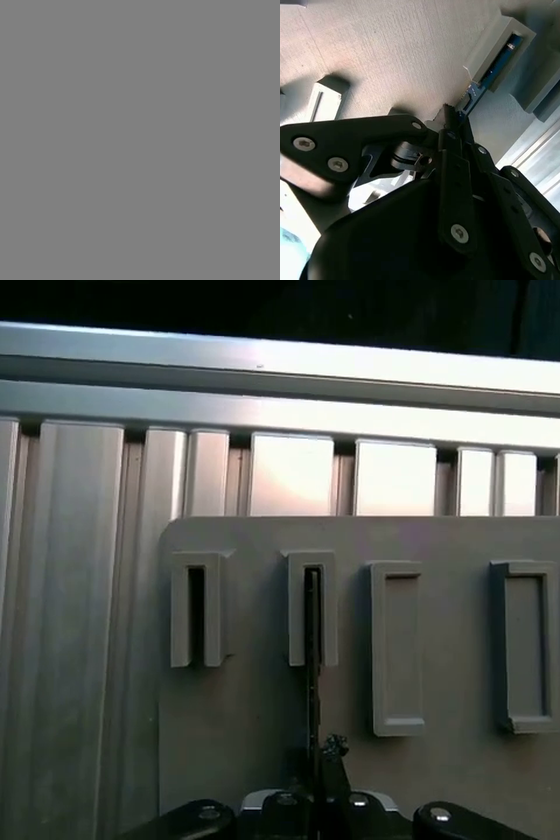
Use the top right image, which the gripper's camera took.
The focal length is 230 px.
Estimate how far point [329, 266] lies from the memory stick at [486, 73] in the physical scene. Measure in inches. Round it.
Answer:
4 inches
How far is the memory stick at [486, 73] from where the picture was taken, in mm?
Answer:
124 millimeters
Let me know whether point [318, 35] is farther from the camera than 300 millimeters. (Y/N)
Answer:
N
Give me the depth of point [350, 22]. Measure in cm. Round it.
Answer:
13 centimeters
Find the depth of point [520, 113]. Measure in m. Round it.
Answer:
0.15 meters
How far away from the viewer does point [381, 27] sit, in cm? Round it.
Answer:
13 centimeters
